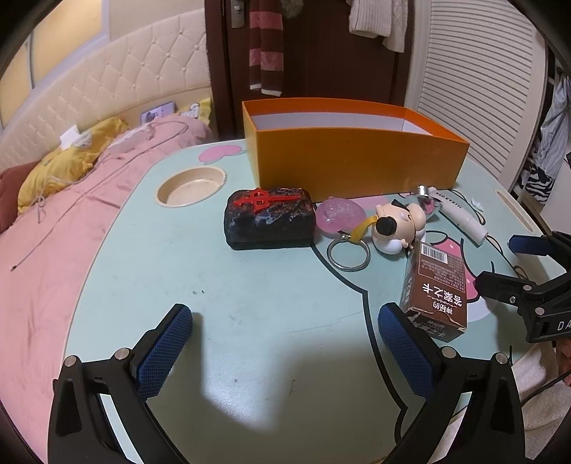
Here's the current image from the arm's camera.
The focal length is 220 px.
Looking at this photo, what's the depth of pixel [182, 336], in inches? Around 3.7 inches
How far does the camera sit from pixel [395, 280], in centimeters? Around 12.7 centimeters
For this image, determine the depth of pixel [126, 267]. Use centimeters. Around 13.7 centimeters
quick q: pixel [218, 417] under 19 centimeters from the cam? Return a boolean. True
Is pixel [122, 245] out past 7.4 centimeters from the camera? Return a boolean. True
